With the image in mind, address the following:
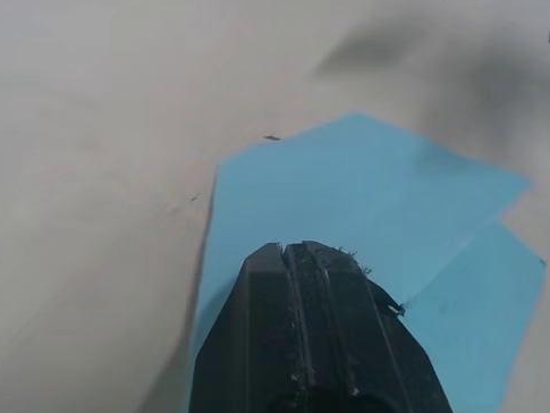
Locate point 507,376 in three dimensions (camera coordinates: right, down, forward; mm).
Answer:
(57, 42, 110)

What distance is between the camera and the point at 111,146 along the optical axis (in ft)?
0.487

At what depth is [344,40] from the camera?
0.780ft

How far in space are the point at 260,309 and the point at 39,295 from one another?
71 mm

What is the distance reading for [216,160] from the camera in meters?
0.148

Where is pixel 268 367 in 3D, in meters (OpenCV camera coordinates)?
(-0.001, 0.021, 0.057)

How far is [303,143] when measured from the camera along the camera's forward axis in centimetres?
15.6

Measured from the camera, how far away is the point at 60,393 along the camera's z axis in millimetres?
93

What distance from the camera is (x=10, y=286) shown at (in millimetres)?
107

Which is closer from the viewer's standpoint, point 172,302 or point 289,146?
point 172,302

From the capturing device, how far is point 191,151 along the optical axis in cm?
15.4

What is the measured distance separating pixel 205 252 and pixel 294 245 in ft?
0.140

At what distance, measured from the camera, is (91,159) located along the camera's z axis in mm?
142

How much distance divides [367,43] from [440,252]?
0.503 ft

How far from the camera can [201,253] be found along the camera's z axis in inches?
4.81

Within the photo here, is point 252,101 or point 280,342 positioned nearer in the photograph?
point 280,342

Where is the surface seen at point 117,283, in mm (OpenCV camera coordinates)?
(-41, 20, 113)

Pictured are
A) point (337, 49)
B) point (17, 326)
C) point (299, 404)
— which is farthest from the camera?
point (337, 49)

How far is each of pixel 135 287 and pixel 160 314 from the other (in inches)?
0.41

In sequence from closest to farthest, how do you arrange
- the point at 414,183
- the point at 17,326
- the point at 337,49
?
the point at 17,326 < the point at 414,183 < the point at 337,49

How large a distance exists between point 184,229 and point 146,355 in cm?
3.9

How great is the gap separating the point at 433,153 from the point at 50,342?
0.139 meters
